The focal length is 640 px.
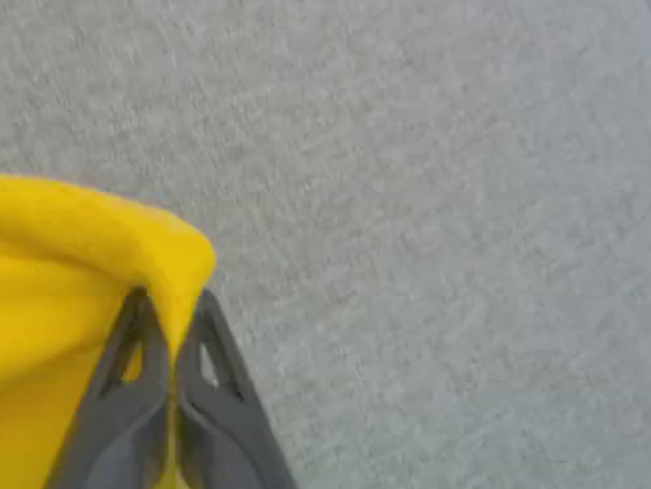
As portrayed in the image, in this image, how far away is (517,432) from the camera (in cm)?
16.7

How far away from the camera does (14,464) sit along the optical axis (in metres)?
0.112

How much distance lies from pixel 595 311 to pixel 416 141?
0.062m

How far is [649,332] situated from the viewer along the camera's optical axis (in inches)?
7.37

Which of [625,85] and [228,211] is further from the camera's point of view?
[625,85]

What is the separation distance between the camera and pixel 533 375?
171 mm

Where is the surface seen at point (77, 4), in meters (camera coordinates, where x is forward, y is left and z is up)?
(0.134, 0.054, 0.054)

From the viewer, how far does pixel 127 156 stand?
0.134 metres

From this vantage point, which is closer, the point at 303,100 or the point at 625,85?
the point at 303,100

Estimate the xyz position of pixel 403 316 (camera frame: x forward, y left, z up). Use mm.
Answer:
(159, -17, -17)

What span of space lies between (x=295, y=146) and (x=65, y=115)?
0.176 ft

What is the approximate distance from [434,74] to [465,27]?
17mm

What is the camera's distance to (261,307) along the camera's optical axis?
0.144 m

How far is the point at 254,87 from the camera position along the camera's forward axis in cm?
15.0

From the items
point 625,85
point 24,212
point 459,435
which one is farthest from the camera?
point 625,85

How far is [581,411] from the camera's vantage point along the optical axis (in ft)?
0.574

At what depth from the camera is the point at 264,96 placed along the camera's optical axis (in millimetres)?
151

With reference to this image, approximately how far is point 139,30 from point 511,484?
0.136 meters

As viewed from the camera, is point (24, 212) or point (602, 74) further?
point (602, 74)

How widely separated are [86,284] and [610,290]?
5.23 inches

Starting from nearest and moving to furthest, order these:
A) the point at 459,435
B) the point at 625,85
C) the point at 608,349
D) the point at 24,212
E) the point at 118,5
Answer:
the point at 24,212
the point at 118,5
the point at 459,435
the point at 608,349
the point at 625,85

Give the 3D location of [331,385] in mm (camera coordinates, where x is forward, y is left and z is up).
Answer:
(149, -1, -32)

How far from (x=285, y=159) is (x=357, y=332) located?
4.3 centimetres
